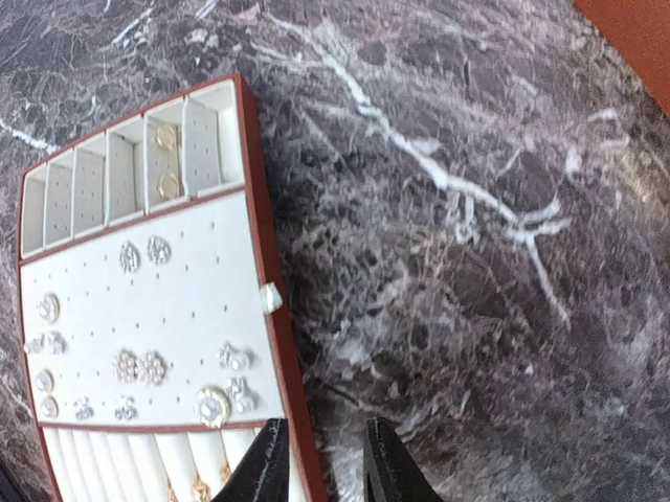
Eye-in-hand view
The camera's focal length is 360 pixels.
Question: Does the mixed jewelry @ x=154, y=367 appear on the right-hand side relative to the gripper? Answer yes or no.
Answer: No

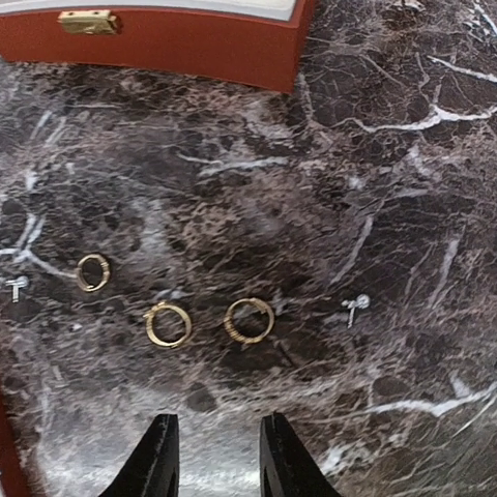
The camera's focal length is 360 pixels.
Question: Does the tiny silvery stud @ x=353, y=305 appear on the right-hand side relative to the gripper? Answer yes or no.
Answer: Yes

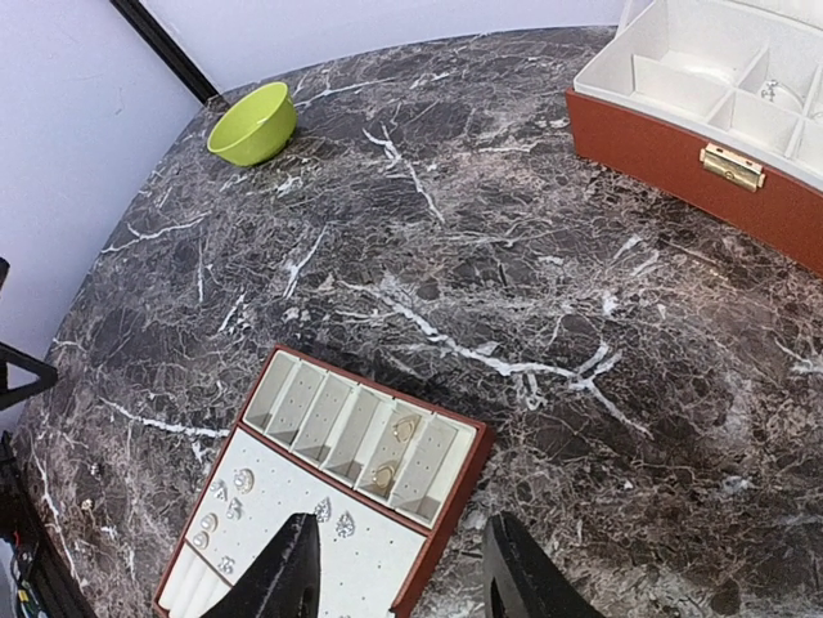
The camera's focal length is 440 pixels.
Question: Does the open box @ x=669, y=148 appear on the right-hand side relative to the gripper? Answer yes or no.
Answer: Yes

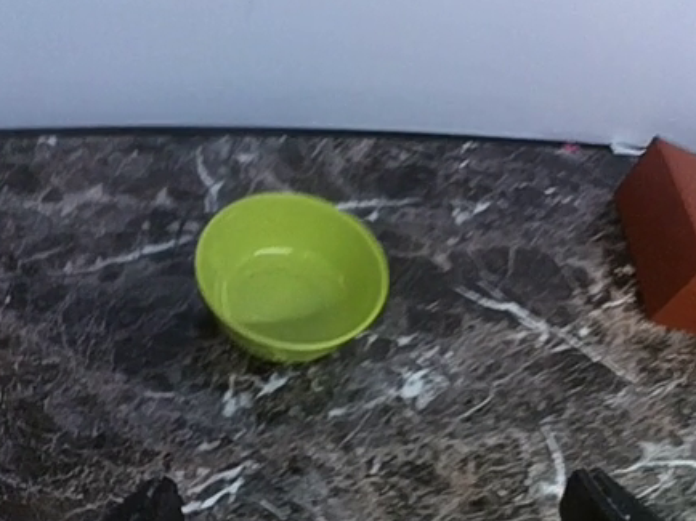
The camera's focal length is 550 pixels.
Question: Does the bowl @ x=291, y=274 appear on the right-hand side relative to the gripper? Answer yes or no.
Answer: No

